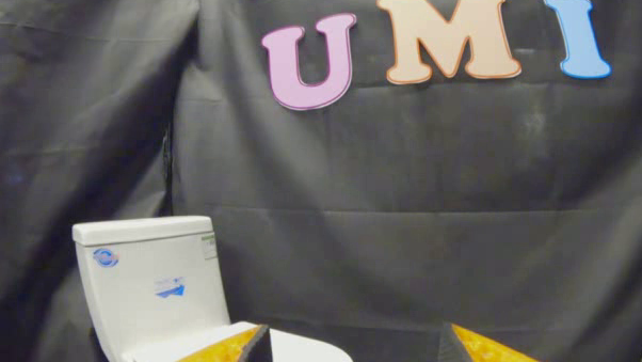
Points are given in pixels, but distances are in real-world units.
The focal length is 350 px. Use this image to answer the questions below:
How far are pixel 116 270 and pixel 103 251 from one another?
0.05m

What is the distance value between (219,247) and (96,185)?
434mm

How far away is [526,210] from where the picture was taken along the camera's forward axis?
700mm

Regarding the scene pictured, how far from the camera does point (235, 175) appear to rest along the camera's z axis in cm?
101.2

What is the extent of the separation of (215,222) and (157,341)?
46.0 centimetres

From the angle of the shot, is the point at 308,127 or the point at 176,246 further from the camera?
the point at 308,127

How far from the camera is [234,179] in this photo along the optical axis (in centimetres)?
101.3

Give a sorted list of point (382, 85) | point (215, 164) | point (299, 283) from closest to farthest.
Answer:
point (382, 85) → point (299, 283) → point (215, 164)

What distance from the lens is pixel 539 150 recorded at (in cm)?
67.8

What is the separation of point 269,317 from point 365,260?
1.218ft

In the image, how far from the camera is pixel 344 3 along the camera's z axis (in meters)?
0.86

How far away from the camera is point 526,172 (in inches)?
27.35

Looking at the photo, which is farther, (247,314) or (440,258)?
(247,314)

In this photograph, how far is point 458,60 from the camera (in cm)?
73.4

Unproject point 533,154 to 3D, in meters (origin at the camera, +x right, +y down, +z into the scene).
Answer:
(0.477, -0.075, 0.684)

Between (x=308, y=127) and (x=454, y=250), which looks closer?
(x=454, y=250)

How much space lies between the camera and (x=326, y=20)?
883 millimetres

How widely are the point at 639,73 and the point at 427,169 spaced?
2.126 ft

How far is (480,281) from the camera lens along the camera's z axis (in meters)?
0.73

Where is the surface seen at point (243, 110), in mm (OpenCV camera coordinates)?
(-233, -239, 1006)

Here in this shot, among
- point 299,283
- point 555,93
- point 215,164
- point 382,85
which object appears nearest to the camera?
point 555,93

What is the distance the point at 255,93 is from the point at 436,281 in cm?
77.2

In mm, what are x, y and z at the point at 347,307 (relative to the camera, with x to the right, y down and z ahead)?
(62, 381, 867)
